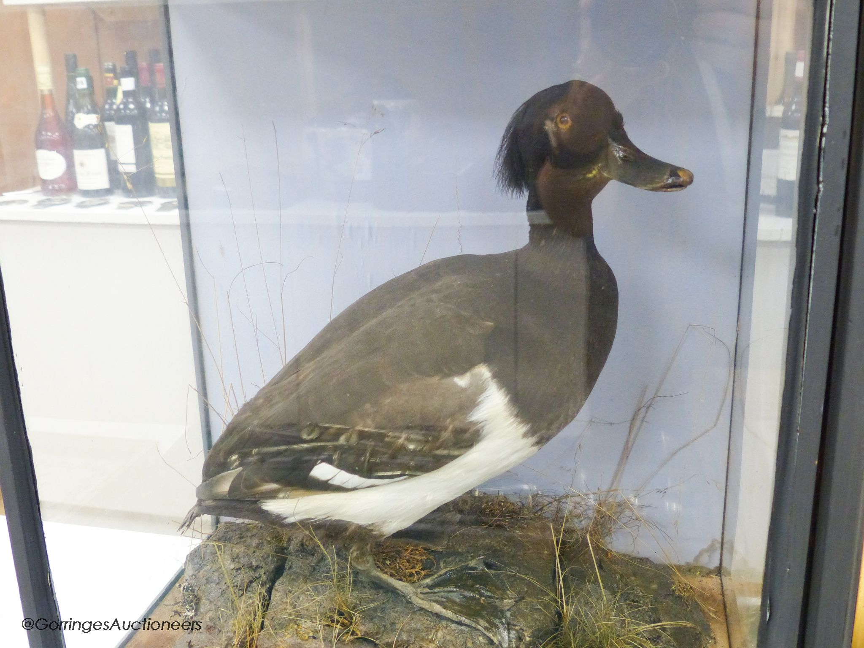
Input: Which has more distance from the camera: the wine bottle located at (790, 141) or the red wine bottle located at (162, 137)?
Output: The red wine bottle is the farther one.
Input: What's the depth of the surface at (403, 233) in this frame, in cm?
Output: Its depth is about 220.1 cm.
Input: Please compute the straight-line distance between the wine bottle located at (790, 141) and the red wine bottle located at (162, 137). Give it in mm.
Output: Roughly 1317 mm.
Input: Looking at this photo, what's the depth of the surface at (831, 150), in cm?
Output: 167.7 cm, roughly.
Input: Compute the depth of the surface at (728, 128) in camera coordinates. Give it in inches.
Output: Somewhere near 80.6 in.
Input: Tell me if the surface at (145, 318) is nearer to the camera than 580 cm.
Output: yes
